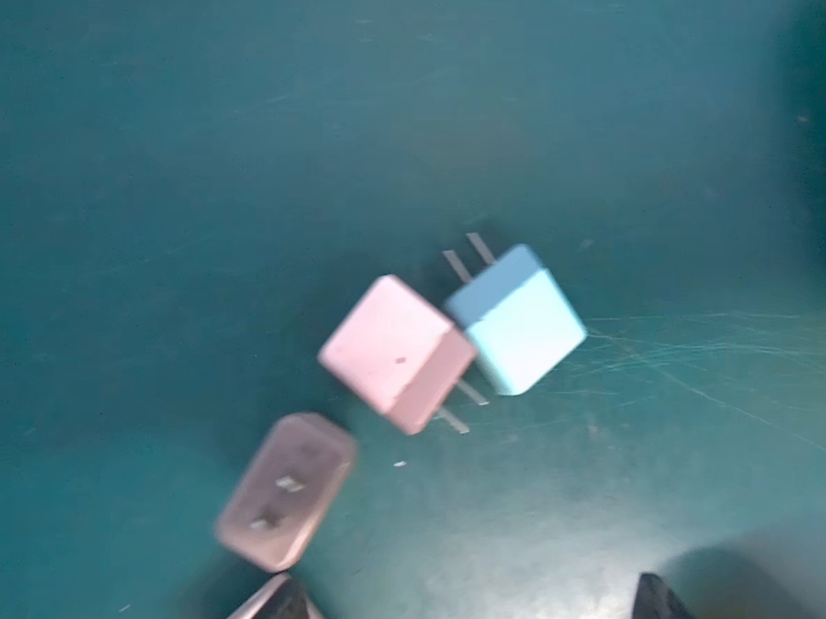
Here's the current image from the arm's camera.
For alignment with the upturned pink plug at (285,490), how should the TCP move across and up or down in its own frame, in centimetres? left: 5.8 and down: 2.4
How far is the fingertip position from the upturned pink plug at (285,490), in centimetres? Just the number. 7.6
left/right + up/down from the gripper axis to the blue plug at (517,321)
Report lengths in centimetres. right: 1.7 and up: 0.2
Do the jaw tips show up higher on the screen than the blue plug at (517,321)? no
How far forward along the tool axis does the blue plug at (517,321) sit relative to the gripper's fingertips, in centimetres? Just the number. 9.6
